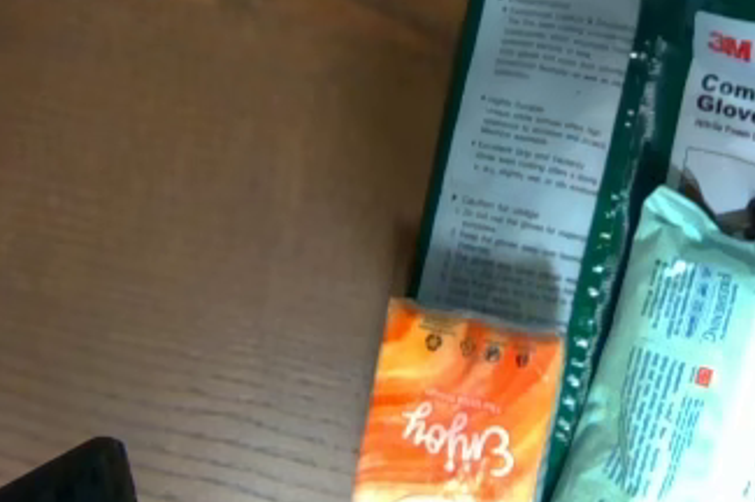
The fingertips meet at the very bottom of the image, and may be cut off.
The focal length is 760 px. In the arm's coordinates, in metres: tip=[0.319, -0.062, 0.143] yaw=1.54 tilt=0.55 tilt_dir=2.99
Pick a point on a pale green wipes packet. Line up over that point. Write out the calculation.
Pale green wipes packet: pixel (737, 342)
Spot straight below the gripper: (434, 379)
Error right in the picture ≈ 0.084 m
Error up in the picture ≈ 0.010 m
Picture right, in the arm's axes = (cos(yaw), sin(yaw)) = (cos(1.54), sin(1.54)) = (0.031, 1.000)
Picture up, in the arm's axes = (-sin(yaw), cos(yaw)) = (-1.000, 0.031)
Move = error right × picture right + error up × picture up = 0.084 × (0.031, 1.000) + 0.010 × (-1.000, 0.031) = (-0.007, 0.084) m
New position = tip + move = (0.319, -0.062) + (-0.007, 0.084) = (0.312, 0.022) m
Length of the move = √((-0.007)² + 0.084²) = 0.084 m
Lined up before the move (within 0.02 m)? 0.084 ≥ 0.02, so no
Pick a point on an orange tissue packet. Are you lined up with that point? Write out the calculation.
Orange tissue packet: pixel (454, 445)
Spot straight below the gripper: (434, 379)
Error right in the picture ≈ 0.005 m
Error up in the picture ≈ -0.017 m
Picture right, in the arm's axes = (cos(yaw), sin(yaw)) = (cos(1.54), sin(1.54)) = (0.031, 1.000)
Picture up, in the arm's axes = (-sin(yaw), cos(yaw)) = (-1.000, 0.031)
Move = error right × picture right + error up × picture up = 0.005 × (0.031, 1.000) + (-0.017) × (-1.000, 0.031) = (0.017, 0.004) m
New position = tip + move = (0.319, -0.062) + (0.017, 0.004) = (0.336, -0.058) m
Length of the move = √(0.017² + 0.004²) = 0.017 m
Lined up (within 0.02 m)? 0.017 < 0.02, so yes
